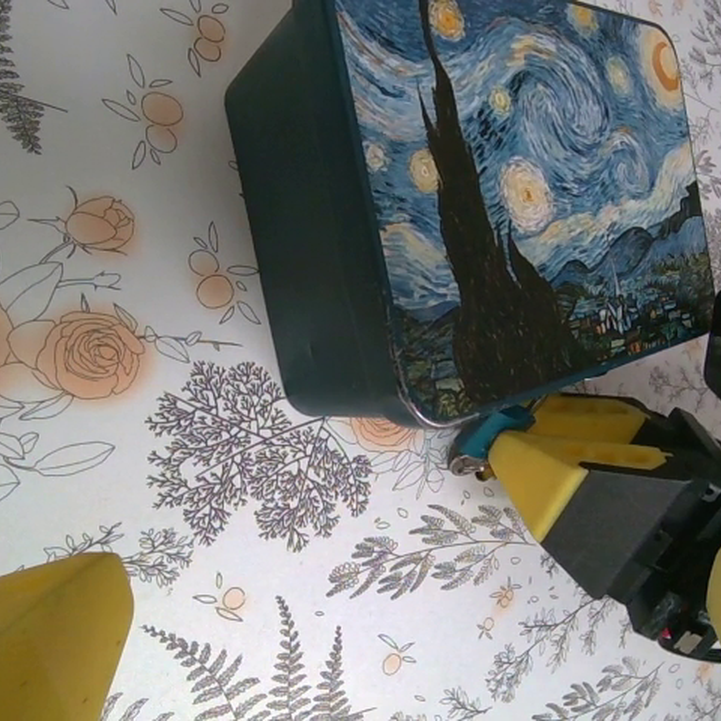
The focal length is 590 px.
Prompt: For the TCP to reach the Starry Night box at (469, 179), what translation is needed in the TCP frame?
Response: right by 1.5 centimeters; up by 4.6 centimeters; forward by 10.3 centimeters

